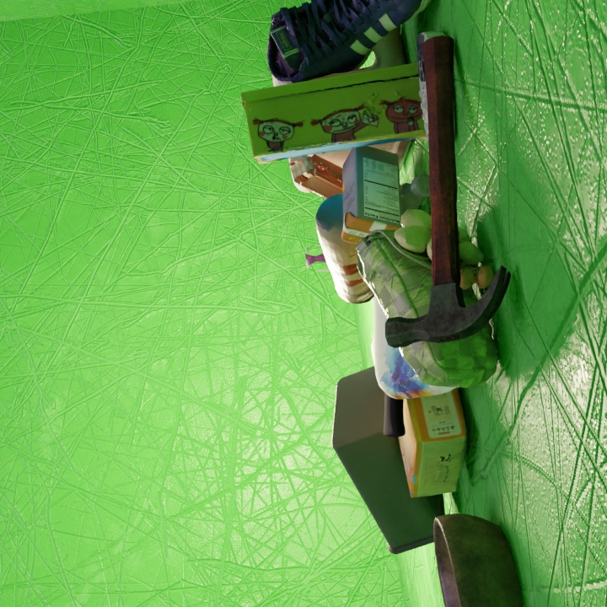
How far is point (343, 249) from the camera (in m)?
1.065
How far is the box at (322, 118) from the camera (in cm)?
90.8
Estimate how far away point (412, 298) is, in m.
0.712
